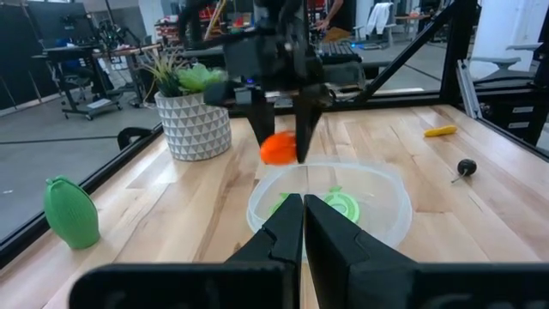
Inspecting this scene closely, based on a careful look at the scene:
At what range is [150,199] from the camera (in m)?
0.426

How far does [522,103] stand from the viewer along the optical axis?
68.7cm

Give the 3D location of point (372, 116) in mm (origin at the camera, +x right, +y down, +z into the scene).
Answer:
(236, -101, 684)

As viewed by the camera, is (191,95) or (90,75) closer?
(191,95)

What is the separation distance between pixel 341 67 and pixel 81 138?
363.2cm

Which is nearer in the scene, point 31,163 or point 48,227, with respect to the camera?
point 48,227

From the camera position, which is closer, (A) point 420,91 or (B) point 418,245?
(B) point 418,245

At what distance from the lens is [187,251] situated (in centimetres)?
32.6

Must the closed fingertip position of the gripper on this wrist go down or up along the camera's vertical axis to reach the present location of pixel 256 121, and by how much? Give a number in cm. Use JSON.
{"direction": "up", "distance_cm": 6.0}

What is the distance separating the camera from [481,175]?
16.12 inches

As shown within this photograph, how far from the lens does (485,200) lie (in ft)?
1.156

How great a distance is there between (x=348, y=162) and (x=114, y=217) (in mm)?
366

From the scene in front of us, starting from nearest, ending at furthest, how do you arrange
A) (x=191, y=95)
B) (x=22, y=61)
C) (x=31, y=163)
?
(x=191, y=95), (x=31, y=163), (x=22, y=61)

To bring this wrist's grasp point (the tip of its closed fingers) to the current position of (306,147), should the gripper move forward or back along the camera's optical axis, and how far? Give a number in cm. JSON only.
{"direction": "forward", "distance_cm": 20.0}

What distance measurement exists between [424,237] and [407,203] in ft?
0.149

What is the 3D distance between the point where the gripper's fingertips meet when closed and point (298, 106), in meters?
0.199

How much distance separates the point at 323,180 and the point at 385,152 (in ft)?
0.536

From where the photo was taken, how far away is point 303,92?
282mm

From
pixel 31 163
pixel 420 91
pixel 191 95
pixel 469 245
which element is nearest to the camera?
pixel 469 245

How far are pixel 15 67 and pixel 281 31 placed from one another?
5050mm

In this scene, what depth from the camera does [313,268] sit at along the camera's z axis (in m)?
0.086

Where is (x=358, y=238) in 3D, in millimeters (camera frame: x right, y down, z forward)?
(21, 20, 69)

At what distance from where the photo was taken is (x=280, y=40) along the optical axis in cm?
25.0

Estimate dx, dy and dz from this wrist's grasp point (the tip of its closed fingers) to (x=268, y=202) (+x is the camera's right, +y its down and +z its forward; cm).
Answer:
(-2.0, 3.7, 23.9)

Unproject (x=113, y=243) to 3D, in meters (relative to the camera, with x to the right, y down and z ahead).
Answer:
(-0.208, 0.110, 0.351)

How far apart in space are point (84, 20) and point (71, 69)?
26.86 inches

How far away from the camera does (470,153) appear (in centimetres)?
47.4
